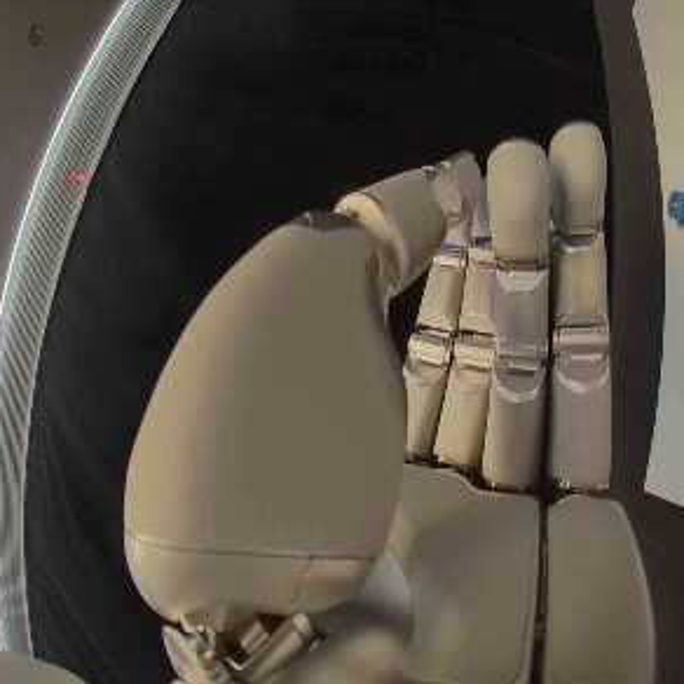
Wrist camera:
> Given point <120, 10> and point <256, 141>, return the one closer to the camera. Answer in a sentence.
In this photo, of point <120, 10> and point <256, 141>, the one closer to the camera is point <256, 141>.
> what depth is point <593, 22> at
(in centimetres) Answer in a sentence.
Point <593, 22> appears at a camera distance of 51.1 centimetres.
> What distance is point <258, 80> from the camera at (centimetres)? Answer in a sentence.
Point <258, 80> sits 80.0 centimetres from the camera.
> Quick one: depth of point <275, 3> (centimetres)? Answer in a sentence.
The camera is separated from point <275, 3> by 83.8 centimetres.
